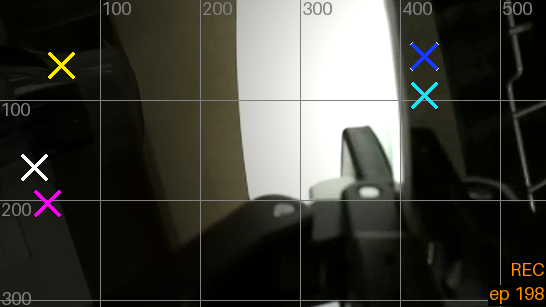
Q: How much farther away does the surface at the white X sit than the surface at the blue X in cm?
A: 42.9
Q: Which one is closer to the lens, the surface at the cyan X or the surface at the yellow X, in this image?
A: surface at the cyan X
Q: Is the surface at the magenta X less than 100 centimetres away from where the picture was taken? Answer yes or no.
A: Yes.
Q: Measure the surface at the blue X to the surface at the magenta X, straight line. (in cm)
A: 66.8
